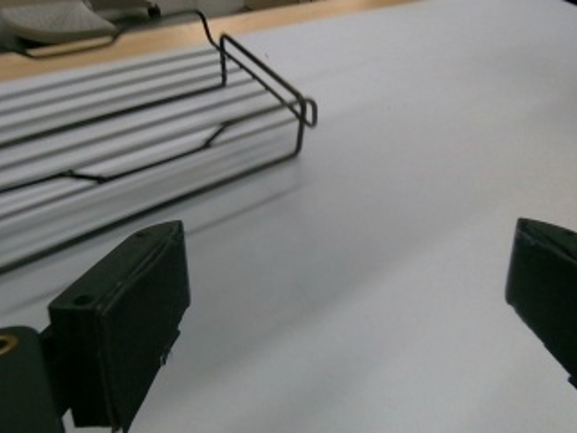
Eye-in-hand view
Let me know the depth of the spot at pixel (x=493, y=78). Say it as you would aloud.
thirty-seven centimetres
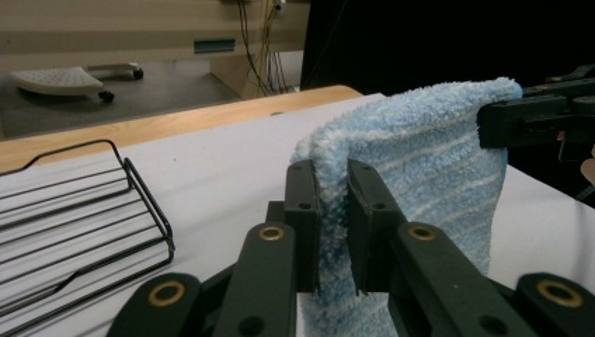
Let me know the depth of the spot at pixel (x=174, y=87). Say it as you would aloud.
one hundred eighty-four centimetres
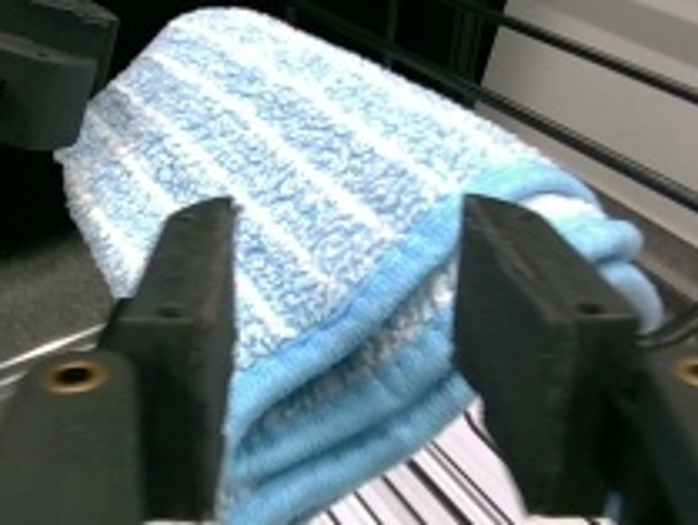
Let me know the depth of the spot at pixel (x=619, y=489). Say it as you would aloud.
eight centimetres
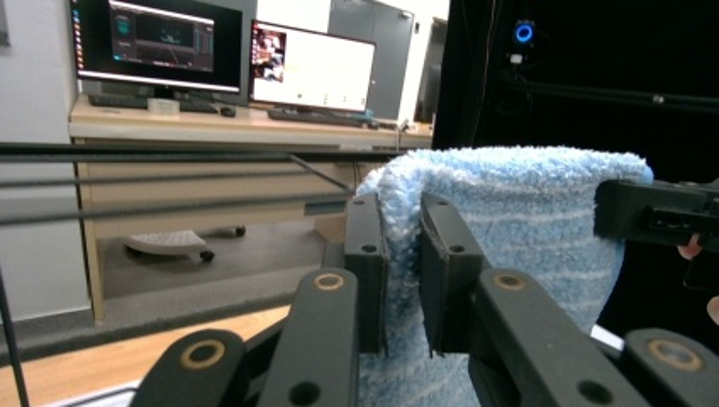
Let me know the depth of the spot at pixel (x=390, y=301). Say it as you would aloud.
nine centimetres
